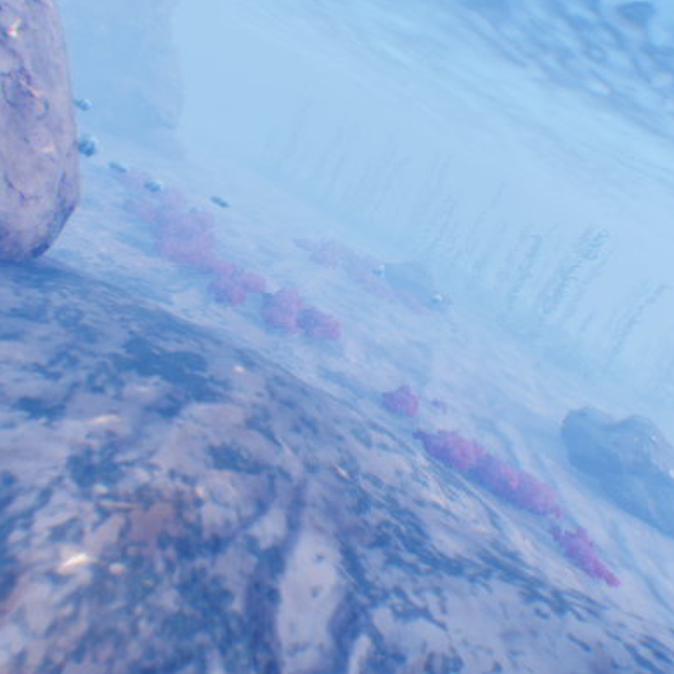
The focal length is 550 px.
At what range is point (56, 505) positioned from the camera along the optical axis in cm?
485

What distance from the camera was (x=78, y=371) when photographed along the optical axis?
6.41 metres

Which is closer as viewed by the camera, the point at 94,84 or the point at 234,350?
the point at 234,350

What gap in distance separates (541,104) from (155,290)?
83.1ft

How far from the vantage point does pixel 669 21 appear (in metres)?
13.8

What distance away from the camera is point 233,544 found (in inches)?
212

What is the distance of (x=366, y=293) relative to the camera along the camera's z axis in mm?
25107

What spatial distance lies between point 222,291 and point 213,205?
479 inches

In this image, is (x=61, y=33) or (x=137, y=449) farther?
(x=61, y=33)

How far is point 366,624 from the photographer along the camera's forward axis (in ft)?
17.4

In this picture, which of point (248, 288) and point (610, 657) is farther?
point (248, 288)

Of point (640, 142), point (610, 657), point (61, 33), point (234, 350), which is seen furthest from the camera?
point (640, 142)

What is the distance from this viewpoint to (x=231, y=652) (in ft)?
15.2

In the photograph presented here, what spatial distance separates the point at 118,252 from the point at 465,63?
23.2 m

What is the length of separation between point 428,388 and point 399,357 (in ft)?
6.11

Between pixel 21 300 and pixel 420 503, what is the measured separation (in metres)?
5.87

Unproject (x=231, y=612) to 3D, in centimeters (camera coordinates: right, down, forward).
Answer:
(-81, 215, 486)

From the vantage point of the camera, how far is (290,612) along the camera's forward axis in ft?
17.0

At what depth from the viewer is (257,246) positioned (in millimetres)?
23367

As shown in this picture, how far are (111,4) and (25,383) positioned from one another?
3238 centimetres

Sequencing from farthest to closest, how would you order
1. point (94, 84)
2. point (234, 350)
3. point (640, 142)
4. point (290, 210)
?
point (290, 210)
point (94, 84)
point (640, 142)
point (234, 350)

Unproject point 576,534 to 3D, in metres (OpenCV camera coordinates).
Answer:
(4.72, 3.78, 11.05)

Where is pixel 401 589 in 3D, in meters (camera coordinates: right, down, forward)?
(0.66, 2.40, 5.72)
